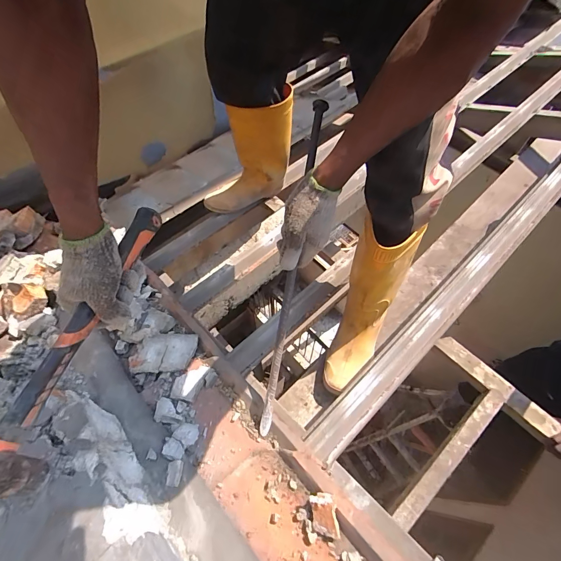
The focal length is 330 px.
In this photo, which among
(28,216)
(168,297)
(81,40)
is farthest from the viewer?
(28,216)

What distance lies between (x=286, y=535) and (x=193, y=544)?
10.8cm

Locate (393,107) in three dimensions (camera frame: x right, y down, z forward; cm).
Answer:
(12.6, -19.3, 37.0)

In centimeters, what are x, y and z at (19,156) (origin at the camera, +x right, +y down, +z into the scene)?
(-85.6, -40.8, 108.8)

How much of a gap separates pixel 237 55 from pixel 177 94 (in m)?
0.85

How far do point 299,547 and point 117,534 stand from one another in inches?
8.00

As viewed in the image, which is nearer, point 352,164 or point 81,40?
point 81,40

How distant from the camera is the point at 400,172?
456 mm

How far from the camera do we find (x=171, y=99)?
1327 mm

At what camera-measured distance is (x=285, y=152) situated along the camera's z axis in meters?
0.88

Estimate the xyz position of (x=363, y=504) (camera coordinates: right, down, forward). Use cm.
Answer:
(11.5, 31.2, 46.2)

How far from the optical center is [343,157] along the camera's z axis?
41.3 cm

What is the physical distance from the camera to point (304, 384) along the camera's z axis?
0.73 meters

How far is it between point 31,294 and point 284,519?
64.7 centimetres

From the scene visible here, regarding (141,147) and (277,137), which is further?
(141,147)

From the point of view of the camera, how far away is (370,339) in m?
0.73

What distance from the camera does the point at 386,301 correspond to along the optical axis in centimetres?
64.7

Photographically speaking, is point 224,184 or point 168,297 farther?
point 224,184

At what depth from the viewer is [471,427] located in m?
0.98

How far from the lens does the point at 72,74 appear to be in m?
0.33

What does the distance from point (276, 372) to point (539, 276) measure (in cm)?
147.1

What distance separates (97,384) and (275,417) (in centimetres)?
31.0

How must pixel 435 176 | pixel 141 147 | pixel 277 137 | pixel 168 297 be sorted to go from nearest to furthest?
pixel 435 176, pixel 168 297, pixel 277 137, pixel 141 147
